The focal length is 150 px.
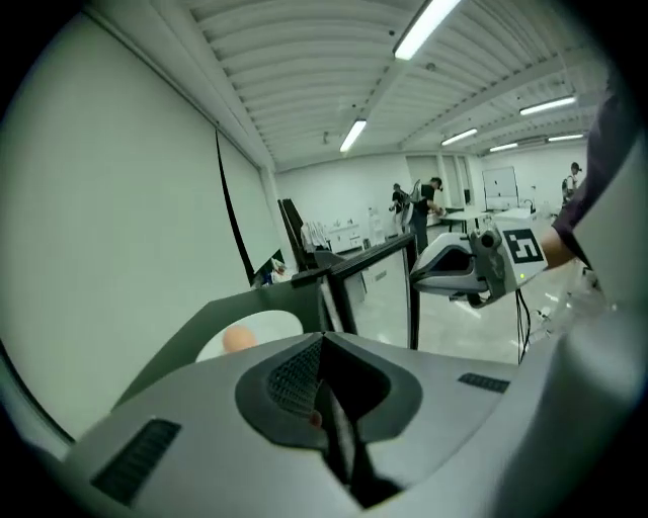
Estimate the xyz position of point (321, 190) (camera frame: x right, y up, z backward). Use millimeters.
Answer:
(-34, 1842, -3956)

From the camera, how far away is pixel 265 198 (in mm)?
3054

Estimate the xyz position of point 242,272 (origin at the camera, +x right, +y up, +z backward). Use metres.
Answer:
(-0.836, -0.150, -1.489)

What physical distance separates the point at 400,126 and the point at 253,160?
10.955ft

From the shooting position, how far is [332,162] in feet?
12.670

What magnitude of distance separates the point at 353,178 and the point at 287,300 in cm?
447.6

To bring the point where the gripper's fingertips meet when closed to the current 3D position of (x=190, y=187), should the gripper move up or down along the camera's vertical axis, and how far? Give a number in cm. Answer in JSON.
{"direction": "up", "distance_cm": 55.6}

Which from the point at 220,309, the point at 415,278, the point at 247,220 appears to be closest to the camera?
the point at 415,278

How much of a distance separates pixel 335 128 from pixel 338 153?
122.5 cm

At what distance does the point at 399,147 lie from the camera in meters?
3.814

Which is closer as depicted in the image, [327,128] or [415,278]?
[415,278]

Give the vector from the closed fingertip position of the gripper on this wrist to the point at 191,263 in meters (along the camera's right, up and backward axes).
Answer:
(-0.795, 0.022, -0.649)

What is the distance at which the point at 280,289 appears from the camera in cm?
36.3

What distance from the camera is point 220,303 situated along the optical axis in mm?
388

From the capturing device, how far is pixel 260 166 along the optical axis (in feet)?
9.356

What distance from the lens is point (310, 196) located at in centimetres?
395.4

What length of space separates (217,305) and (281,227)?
10.094ft

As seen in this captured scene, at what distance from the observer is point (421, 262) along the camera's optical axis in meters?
0.172

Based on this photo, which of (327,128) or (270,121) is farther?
(327,128)

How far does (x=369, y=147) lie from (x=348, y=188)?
4.708 ft

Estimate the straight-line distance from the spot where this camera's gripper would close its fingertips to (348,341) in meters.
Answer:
0.022

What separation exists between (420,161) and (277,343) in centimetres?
623.3

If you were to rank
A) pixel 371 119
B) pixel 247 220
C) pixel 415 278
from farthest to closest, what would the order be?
pixel 371 119 > pixel 247 220 > pixel 415 278

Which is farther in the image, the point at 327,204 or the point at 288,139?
the point at 327,204

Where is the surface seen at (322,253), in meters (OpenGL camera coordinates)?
(-0.003, 0.056, -1.714)

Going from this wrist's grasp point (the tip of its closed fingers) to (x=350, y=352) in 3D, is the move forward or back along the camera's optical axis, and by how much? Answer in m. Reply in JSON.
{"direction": "back", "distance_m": 0.032}

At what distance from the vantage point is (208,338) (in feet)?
0.768
